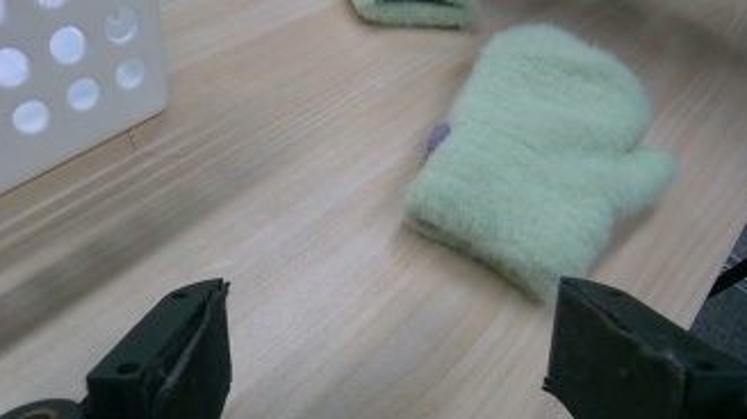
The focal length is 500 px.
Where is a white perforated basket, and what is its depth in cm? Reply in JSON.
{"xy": [19, 78], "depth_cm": 11.8}
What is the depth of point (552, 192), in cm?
15.2
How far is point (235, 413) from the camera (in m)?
0.121
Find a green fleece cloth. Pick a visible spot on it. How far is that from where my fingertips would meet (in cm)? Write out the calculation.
Where the fingertips would meet: pixel (395, 306), depth ~ 11.4 cm
Green fleece cloth: pixel (538, 171), depth ~ 15.4 cm
Forward = object depth - fingertip depth = 15.4 - 11.4 = 4.0 cm
Right of the fingertips ~ 4.8 cm
Down from the fingertips ~ -3.9 cm
Distance = sqrt(forward**2 + right**2 + down**2) = sqrt(4.0**2 + 4.8**2 + (-3.9)**2) = 7.4 cm
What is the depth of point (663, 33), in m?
0.263
